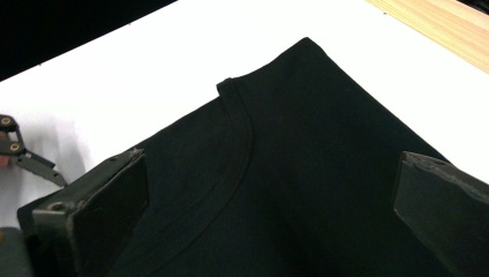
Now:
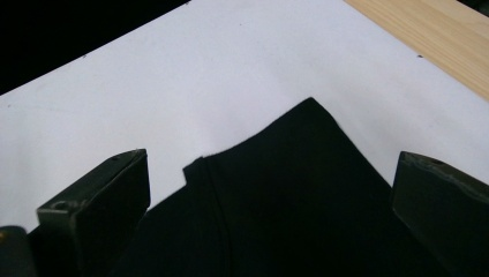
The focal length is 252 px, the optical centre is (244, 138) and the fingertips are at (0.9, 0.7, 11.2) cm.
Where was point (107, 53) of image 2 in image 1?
[135, 27]
